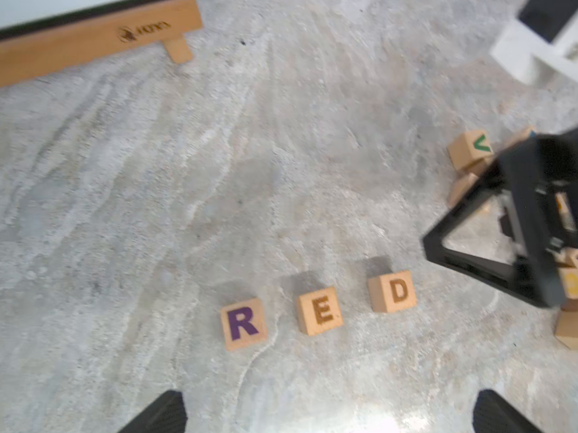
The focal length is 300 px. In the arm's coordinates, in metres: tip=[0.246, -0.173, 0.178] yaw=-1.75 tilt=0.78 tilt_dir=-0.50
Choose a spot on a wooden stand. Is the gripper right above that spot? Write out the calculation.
Wooden stand: at (44, 46)
Where the gripper would land: (272, 348)
Error right in the picture ≈ -0.160 m
Error up in the picture ≈ 0.181 m
Picture right, in the arm's axes = (cos(yaw), sin(yaw)) = (cos(-1.75), sin(-1.75)) = (-0.178, -0.984)
Picture up, in the arm's axes = (-sin(yaw), cos(yaw)) = (0.984, -0.178)
Move = error right × picture right + error up × picture up = -0.160 × (-0.178, -0.984) + 0.181 × (0.984, -0.178) = (0.207, 0.125) m
Target = tip + move = (0.246, -0.173) + (0.207, 0.125) = (0.453, -0.048) m
Distance to move = √(0.207² + 0.125²) = 0.242 m
Lined up (within 0.02 m)? 0.242 ≥ 0.02, so no
